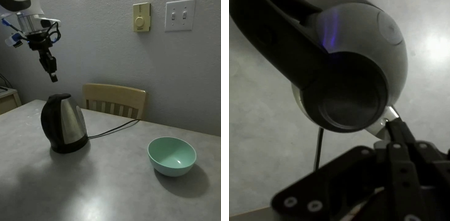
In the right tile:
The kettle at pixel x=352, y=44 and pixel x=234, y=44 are 0.327 metres apart.
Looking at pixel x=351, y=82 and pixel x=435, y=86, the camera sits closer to pixel x=351, y=82.
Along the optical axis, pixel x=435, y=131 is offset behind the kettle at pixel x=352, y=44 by 0.251 metres.
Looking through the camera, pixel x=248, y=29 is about 0.194 metres away.
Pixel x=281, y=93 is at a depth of 0.462 metres.
